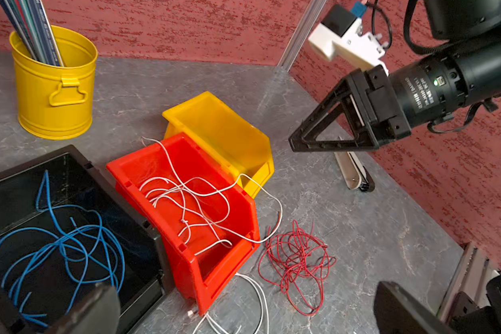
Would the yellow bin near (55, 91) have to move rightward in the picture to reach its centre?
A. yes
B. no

A. yes

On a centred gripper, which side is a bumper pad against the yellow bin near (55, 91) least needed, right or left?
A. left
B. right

B. right

